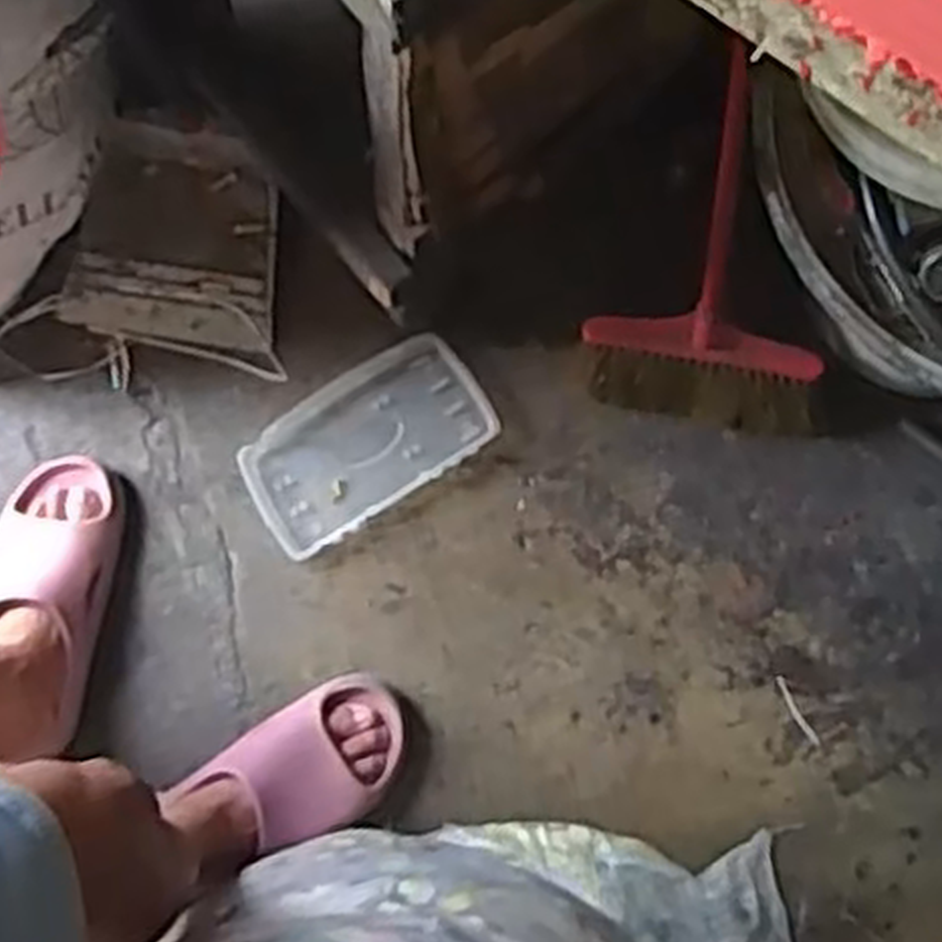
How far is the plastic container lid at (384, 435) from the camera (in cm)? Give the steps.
Edges: (258, 513), (472, 374)
Physical size ≈ 26.0 cm
Apparent size = √((472 − 258)² + (513 − 374)²) = 255 px
Focal length ≈ 1290 px
Depth = focal length × physical size / apparent size = 1290 × 26.0 / 255 = 131.5 cm
